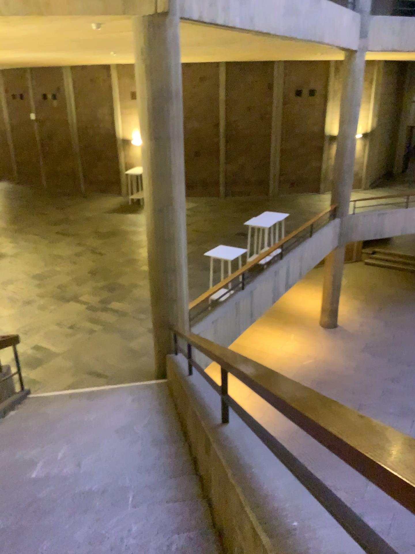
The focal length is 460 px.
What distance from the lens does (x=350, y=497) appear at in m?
1.04

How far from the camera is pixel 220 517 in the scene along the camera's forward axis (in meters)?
1.99

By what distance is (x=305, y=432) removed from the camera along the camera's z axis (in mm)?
1202

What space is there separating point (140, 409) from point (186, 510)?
241cm

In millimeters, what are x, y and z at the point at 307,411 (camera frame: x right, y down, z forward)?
(238, 332, 1098)

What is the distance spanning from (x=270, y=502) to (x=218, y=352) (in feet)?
2.14

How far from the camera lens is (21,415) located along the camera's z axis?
484cm

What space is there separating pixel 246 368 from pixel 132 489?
5.33 ft

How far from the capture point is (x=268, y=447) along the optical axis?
163 centimetres

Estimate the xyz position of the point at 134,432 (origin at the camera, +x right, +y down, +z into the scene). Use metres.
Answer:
(-0.62, 1.38, 3.95)

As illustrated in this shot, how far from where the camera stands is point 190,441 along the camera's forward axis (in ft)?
10.3

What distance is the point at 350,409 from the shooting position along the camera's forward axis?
106cm

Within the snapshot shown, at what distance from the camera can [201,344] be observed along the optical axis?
263 cm

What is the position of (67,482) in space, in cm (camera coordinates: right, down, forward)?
(-91, 138, 302)

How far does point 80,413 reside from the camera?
15.7 ft
